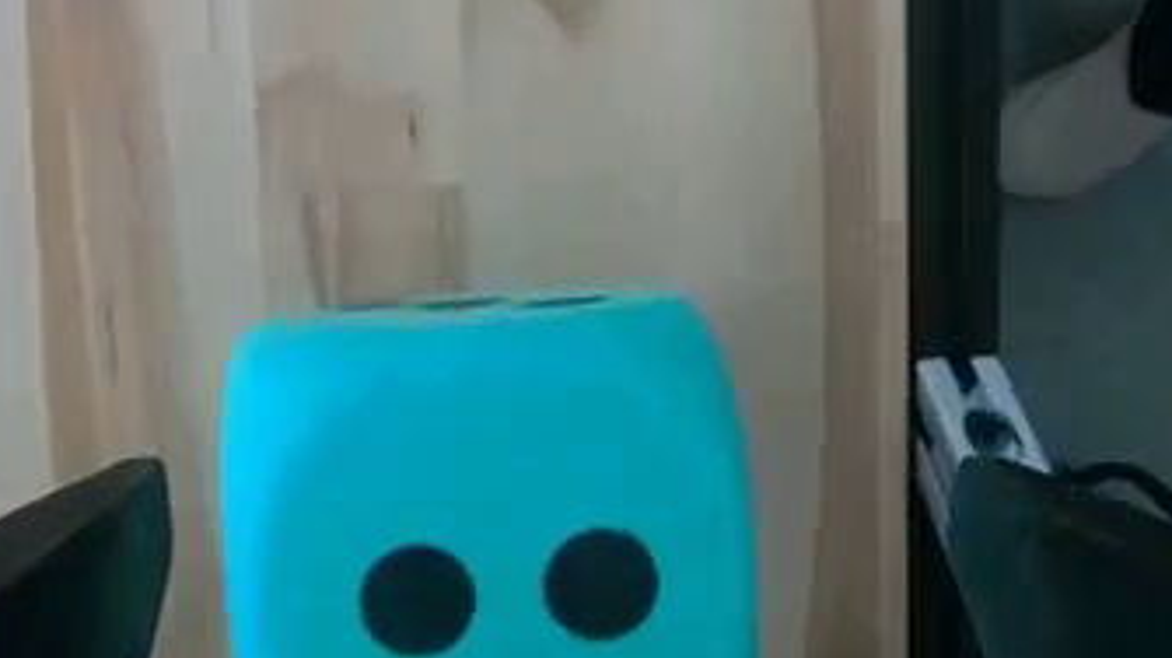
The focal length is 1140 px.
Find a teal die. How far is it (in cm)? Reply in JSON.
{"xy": [484, 551], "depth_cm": 16.1}
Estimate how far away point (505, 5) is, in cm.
23.7
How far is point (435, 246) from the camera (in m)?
0.239
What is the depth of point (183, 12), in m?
0.232
